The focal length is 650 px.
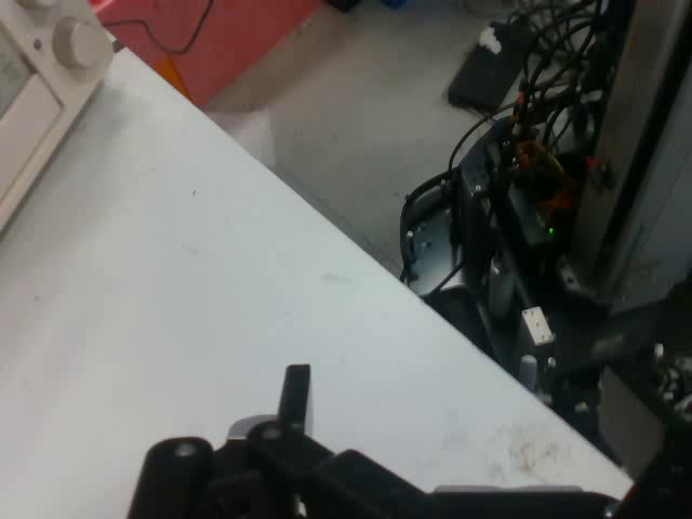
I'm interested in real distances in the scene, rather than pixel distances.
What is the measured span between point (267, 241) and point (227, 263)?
34 mm

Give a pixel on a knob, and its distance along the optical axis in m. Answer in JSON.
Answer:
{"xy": [78, 40], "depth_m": 0.532}

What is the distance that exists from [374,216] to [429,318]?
655 millimetres

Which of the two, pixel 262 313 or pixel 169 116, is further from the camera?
pixel 169 116

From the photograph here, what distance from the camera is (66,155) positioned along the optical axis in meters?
0.570

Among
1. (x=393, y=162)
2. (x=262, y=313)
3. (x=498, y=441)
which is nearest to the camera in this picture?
(x=498, y=441)

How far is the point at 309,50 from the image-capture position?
1295 mm

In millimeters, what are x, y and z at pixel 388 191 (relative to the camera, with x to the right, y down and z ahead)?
(72, -114, 1113)

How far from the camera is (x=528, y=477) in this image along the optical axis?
39.2cm

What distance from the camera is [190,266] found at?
1.638 ft

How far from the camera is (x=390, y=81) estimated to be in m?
1.225

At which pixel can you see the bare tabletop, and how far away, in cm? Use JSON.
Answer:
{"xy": [162, 302], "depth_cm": 48.8}

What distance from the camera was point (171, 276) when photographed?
0.498 meters

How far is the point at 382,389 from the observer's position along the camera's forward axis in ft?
1.413

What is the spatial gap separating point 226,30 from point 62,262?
841 mm

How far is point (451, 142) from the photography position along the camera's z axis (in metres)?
1.140

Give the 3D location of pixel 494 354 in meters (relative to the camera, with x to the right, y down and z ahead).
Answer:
(0.170, 0.110, 0.755)

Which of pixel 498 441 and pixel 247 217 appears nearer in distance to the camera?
pixel 498 441

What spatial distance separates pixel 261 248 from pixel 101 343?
0.442 feet
